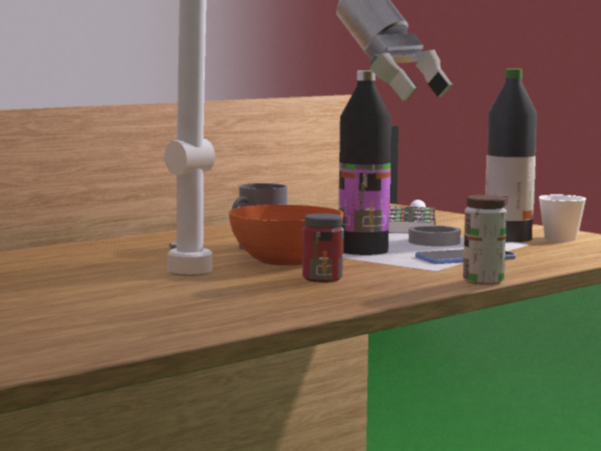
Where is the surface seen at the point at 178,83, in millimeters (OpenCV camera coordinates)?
(-187, -218, 2032)

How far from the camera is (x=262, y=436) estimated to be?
2.825 m

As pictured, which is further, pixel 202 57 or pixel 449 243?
pixel 449 243

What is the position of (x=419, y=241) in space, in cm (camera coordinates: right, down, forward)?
(21.2, 2.9, 236.2)

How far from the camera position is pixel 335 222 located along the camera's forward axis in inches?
79.03

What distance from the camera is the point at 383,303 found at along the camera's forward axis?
187.7 centimetres

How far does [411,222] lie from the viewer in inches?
98.16

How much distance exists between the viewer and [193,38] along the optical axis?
6.594ft

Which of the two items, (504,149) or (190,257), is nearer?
(190,257)

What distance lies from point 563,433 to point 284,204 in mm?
1973

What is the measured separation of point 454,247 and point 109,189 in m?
0.655

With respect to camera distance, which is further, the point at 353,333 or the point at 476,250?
the point at 476,250

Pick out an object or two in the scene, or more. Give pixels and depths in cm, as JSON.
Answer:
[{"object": "bottle", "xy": [364, 169], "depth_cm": 223.2}]

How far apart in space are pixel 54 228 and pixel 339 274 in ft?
2.096

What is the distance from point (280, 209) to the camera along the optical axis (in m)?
2.275

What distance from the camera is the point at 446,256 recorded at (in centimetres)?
220.1

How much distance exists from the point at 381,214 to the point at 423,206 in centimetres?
47.5

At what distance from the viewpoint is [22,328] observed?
5.578 feet
